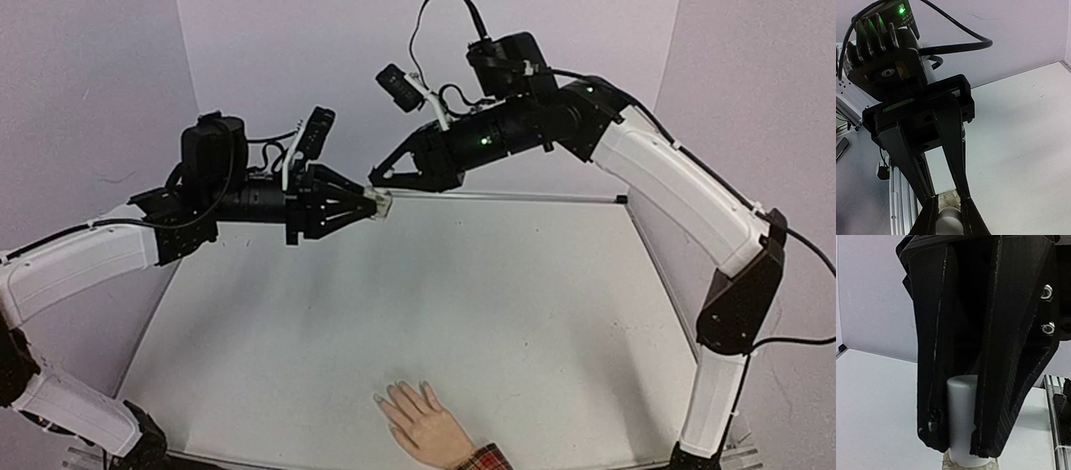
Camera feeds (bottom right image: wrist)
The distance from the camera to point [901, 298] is 0.751 m.
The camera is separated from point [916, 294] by 0.091 m.
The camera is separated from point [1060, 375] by 0.753 m.
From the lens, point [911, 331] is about 0.796 m away.
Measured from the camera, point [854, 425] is 0.543 m away.
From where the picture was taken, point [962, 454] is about 0.079 m away.
